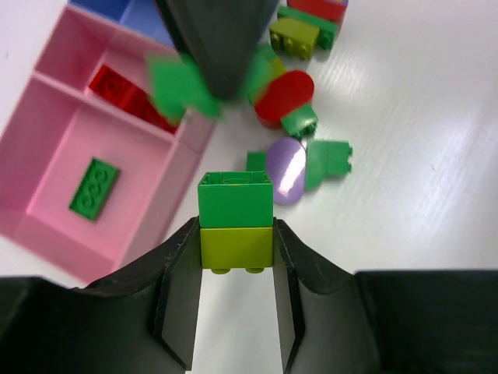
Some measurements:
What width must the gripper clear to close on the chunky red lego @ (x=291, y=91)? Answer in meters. Around 0.04 m across.
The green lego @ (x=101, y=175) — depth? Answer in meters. Depth: 0.33 m.
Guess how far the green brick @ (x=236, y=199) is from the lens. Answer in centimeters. About 13 cm.
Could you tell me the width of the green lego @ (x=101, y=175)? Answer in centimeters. My estimate is 3 cm.
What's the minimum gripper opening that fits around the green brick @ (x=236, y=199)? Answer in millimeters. Close to 31 mm.
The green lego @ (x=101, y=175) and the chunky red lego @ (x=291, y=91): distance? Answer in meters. Straight line: 0.22 m.
